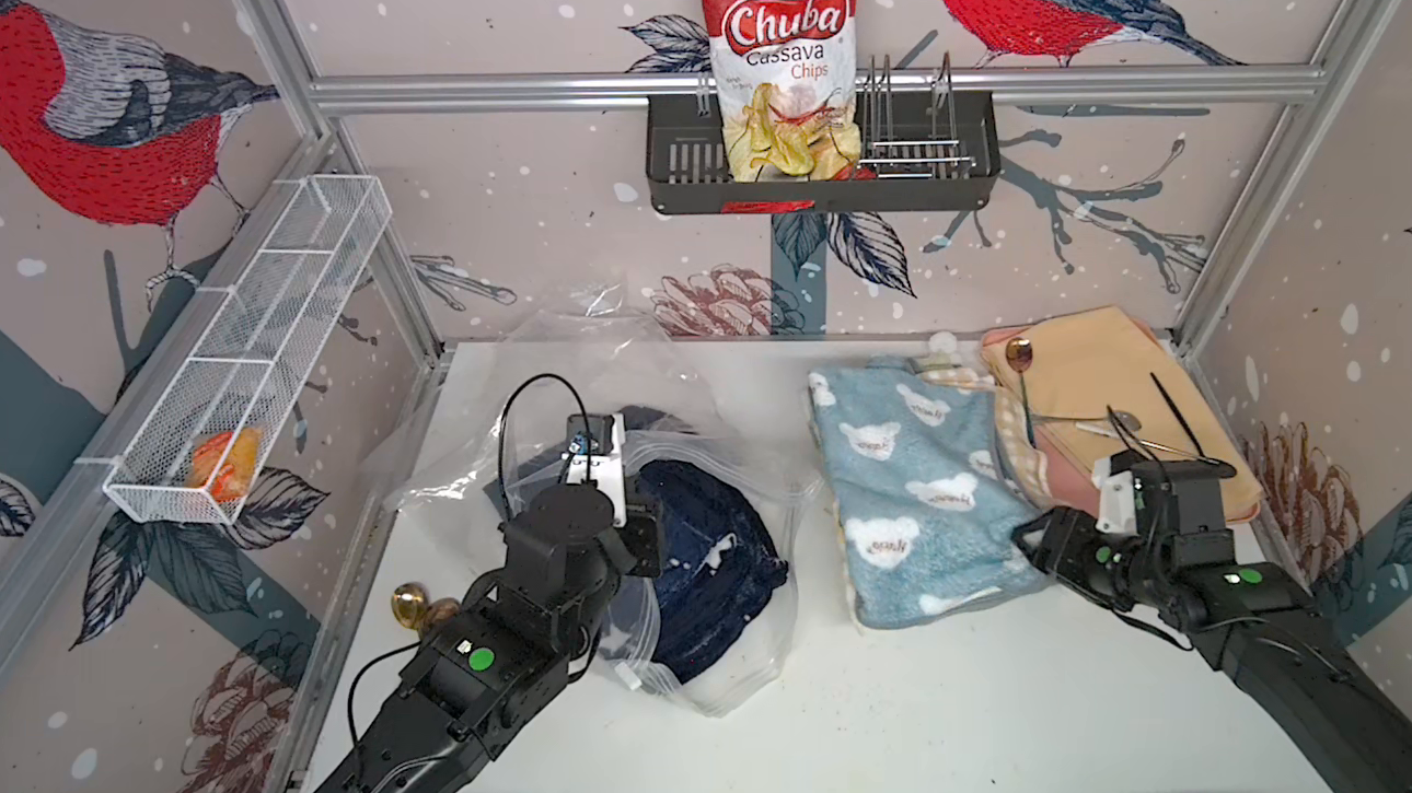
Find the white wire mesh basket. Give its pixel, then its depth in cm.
(200, 436), 72.5 cm
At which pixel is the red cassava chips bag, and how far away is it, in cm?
(779, 22), 83.1 cm
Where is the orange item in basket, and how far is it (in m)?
(228, 462), 0.675 m
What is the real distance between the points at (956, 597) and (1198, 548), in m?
0.258
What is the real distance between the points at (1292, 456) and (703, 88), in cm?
88.8
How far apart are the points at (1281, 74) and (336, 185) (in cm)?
116.5
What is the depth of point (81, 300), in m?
0.685
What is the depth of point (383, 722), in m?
0.482
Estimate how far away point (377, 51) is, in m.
0.924
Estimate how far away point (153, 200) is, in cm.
74.7
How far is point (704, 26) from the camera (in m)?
0.858
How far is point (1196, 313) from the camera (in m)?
1.217
